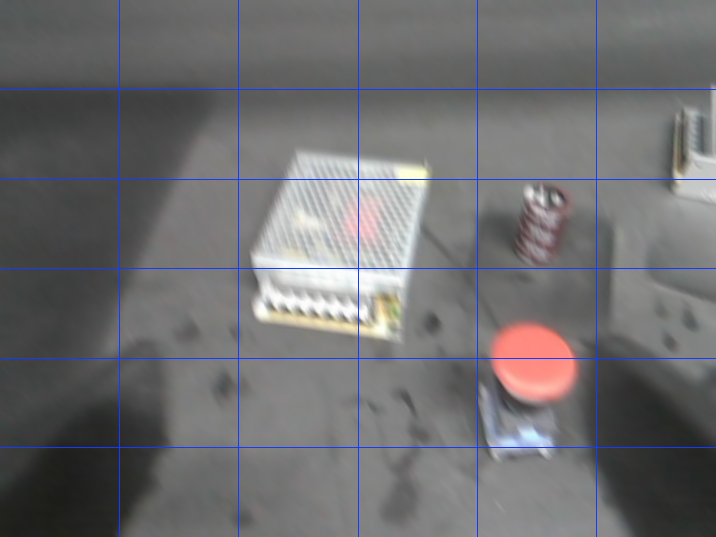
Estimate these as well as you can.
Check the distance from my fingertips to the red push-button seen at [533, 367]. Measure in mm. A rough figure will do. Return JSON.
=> {"value_mm": 182}
